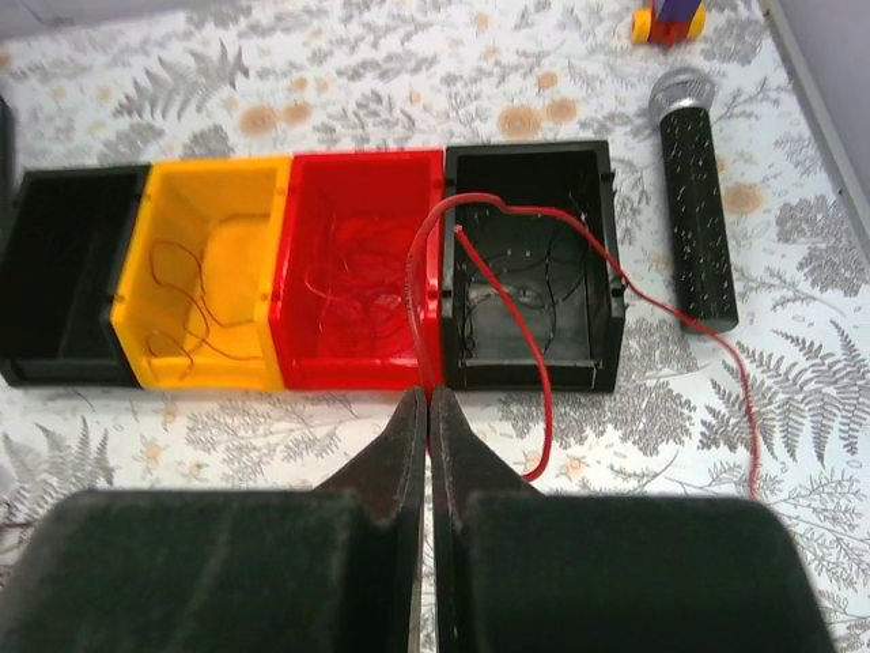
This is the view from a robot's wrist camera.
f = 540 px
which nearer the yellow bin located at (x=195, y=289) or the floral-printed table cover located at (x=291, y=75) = yellow bin
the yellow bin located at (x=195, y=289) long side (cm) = 18.2
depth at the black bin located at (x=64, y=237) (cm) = 48.0
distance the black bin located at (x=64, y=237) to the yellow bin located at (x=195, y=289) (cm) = 13.4
